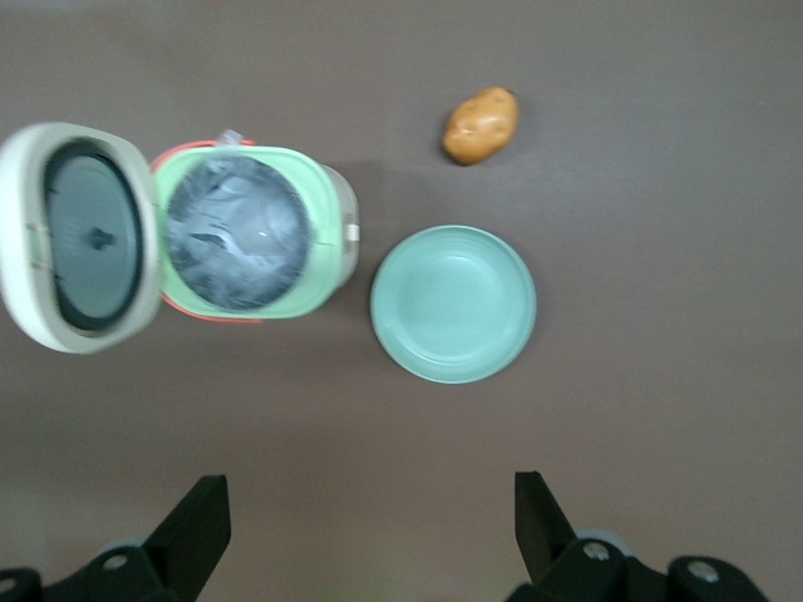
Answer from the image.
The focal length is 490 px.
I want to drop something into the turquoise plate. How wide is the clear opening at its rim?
approx. 19cm
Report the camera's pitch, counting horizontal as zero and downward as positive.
approx. 79°
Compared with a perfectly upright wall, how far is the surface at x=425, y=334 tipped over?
approx. 88°
